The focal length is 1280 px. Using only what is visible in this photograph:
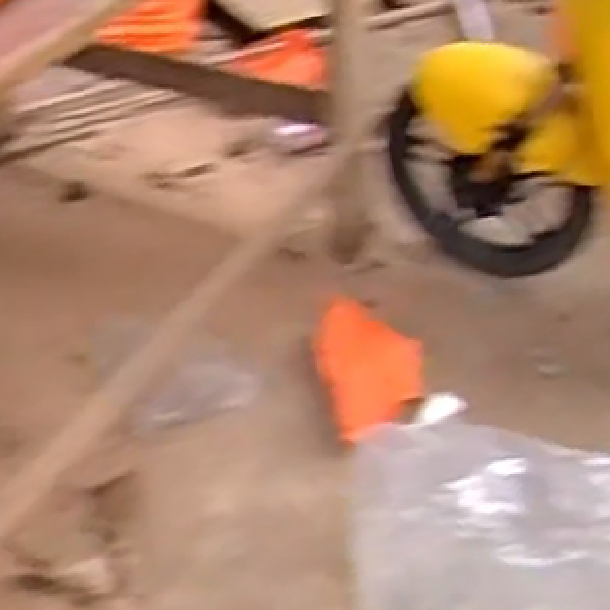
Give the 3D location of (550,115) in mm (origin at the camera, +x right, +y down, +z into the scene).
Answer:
(345, -267, 1810)

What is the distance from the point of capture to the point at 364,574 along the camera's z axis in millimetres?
1549

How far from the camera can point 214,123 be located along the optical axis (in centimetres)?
237.1

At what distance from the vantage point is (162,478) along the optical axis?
181.7 centimetres

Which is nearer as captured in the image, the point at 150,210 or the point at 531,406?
the point at 531,406

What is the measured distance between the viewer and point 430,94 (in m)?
1.944

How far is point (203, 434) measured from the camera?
1858 mm

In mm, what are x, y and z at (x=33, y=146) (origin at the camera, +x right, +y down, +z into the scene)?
(-520, -304, 2422)

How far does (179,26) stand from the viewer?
281.8 cm

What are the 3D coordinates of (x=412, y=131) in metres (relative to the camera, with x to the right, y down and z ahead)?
(0.171, -0.277, 2.040)

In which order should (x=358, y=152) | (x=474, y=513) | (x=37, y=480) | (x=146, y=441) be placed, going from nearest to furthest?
(x=474, y=513) → (x=37, y=480) → (x=146, y=441) → (x=358, y=152)

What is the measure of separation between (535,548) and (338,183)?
0.812 m

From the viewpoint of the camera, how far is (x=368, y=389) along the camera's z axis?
6.073 ft

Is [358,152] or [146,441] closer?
[146,441]

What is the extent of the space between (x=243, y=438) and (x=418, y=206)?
20.86 inches

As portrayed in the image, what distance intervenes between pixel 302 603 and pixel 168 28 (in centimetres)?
161.4

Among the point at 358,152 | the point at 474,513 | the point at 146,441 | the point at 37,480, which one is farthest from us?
the point at 358,152

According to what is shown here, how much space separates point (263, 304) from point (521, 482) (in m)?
0.586

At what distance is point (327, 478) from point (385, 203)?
51.1 cm

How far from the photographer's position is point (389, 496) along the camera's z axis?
5.020 feet

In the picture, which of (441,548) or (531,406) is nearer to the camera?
(441,548)

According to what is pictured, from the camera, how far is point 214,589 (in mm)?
1614

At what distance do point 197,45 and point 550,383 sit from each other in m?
1.252
